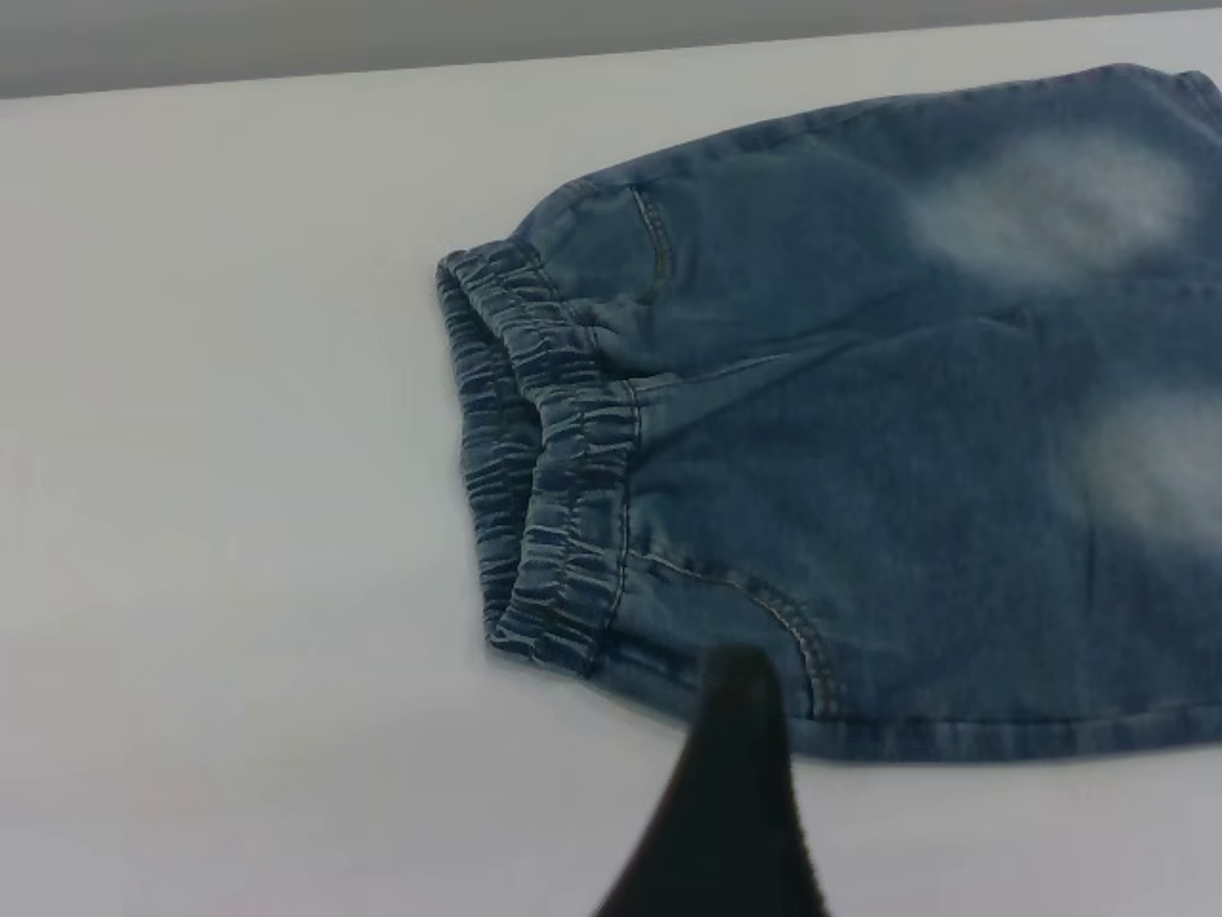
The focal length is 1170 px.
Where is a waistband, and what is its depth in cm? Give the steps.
Position in the image: (545, 480)
Opposite edges: (462, 468), (632, 447)
Size in pixels = √((632 − 462)² + (468 − 447)²) = 171 px
Physical size ≈ 7.6 cm
Distance = focal length × physical size ÷ size in pixels = 1170 × 7.6 ÷ 171 = 52.0 cm
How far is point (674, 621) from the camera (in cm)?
46.4
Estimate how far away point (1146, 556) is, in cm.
49.7
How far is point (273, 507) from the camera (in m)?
0.503
